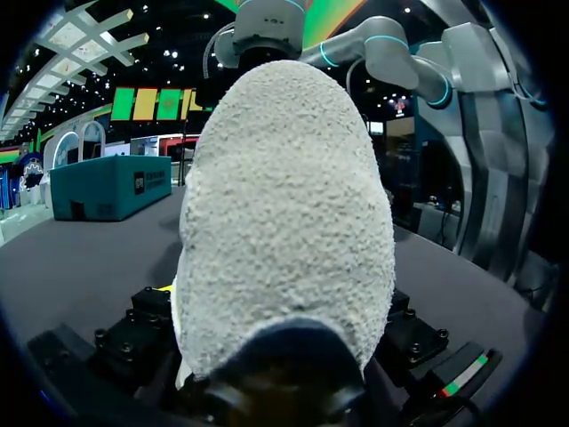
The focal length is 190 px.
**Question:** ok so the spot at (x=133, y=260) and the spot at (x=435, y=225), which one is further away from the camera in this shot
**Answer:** the spot at (x=435, y=225)

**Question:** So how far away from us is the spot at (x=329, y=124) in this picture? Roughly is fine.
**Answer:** approx. 5 centimetres

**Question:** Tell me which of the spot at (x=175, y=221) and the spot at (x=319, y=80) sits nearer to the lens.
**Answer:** the spot at (x=319, y=80)

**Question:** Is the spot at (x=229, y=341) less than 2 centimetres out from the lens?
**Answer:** no

